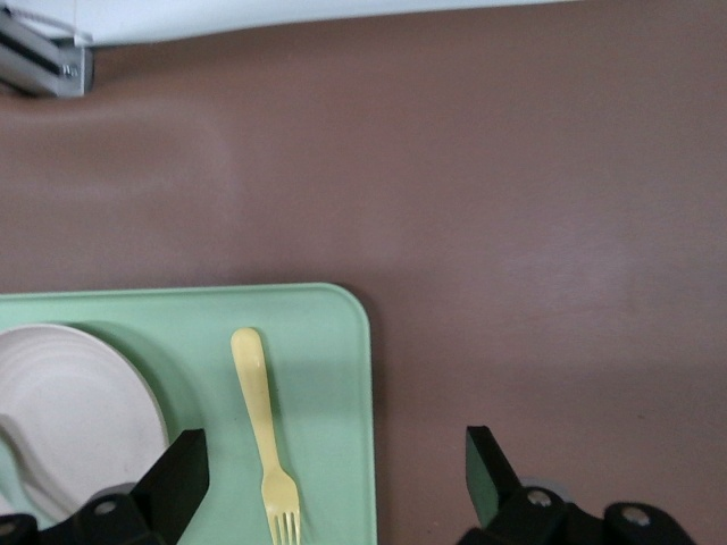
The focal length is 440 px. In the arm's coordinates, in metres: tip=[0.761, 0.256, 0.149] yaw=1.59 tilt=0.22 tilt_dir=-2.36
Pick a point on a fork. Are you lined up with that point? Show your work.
Fork: pixel (262, 432)
Going straight down, the gripper lands at: (381, 366)
Offset right in the picture ≈ -0.086 m
Offset up in the picture ≈ -0.047 m
Picture right, in the arm's axes = (cos(yaw), sin(yaw)) = (cos(1.59), sin(1.59)) = (-0.019, 1.000)
Picture up, in the arm's axes = (-sin(yaw), cos(yaw)) = (-1.000, -0.019)
Move = offset right * picture right + offset up * picture up = -0.086 * (-0.019, 1.000) + (-0.047) * (-1.000, -0.019) = (0.049, -0.085) m
Goal = tip + move = (0.761, 0.256) + (0.049, -0.085) = (0.810, 0.171) m
Length of the move = sqrt(0.049^2 + (-0.085)^2) = 0.098 m
Lined up (within 0.02 m)? 0.098 >= 0.02, so no
